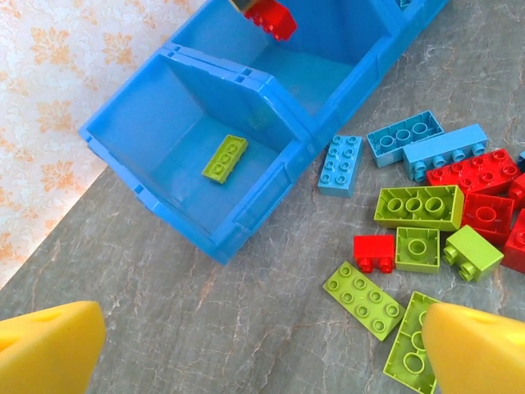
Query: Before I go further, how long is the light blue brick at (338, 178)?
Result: Approximately 65 millimeters.
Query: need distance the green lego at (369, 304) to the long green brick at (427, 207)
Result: Approximately 94 millimeters.
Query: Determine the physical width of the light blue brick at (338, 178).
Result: Approximately 34 millimeters.
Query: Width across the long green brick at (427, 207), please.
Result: Approximately 34 millimeters.
